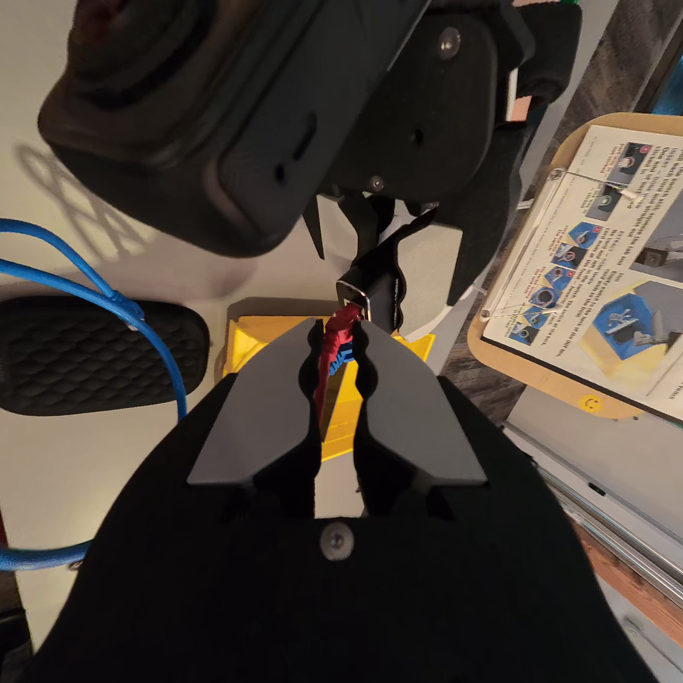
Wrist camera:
Question: Tell me how far into the scene pixel 458,320 sits, measured from the camera.
Answer: Approximately 66.7 centimetres

Question: Check whether the distance from the camera to pixel 464,7 exceeds 3 centimetres. True or false?
Answer: True

Question: Is pixel 476,453 in front of pixel 636,90, as seen from the camera? True or false?
Answer: True

